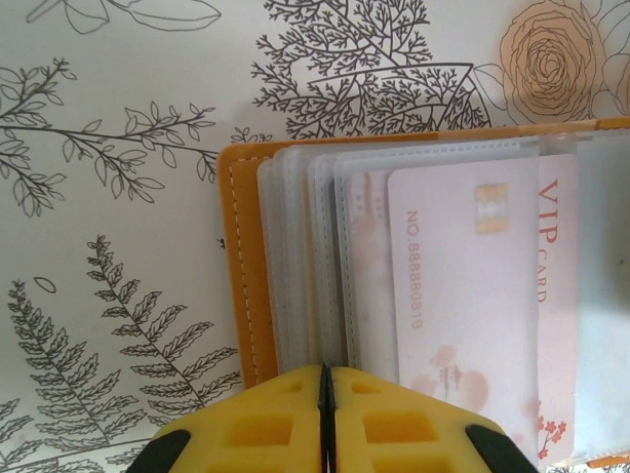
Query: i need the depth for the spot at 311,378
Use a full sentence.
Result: In this image, the depth of the spot at 311,378 is roughly 8.1 cm.
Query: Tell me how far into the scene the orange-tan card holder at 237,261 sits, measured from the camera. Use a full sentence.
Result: Along the camera's viewing axis, the orange-tan card holder at 237,261 is 9.9 cm out.
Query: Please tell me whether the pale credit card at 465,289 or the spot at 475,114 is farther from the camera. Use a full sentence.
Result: In terms of distance to the camera, between the pale credit card at 465,289 and the spot at 475,114 the larger belongs to the spot at 475,114.
